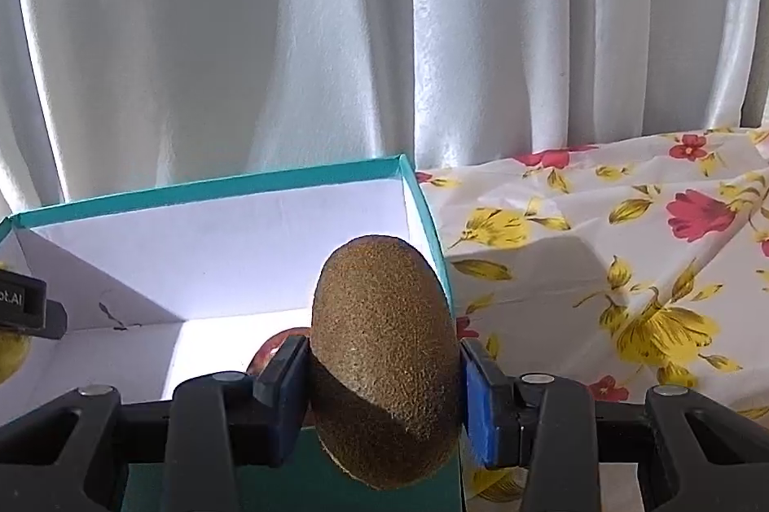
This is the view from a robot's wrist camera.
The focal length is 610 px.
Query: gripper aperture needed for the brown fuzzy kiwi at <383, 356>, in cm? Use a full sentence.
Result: The estimated width of the brown fuzzy kiwi at <383, 356> is 3.1 cm.
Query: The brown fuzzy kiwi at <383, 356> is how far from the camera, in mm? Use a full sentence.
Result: From where the picture was taken, the brown fuzzy kiwi at <383, 356> is about 115 mm away.
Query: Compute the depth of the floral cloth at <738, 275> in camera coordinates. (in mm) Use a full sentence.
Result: The distance from the camera to the floral cloth at <738, 275> is 390 mm.
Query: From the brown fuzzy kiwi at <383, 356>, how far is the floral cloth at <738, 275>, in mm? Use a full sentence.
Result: The segment joining the brown fuzzy kiwi at <383, 356> and the floral cloth at <738, 275> has a length of 381 mm.
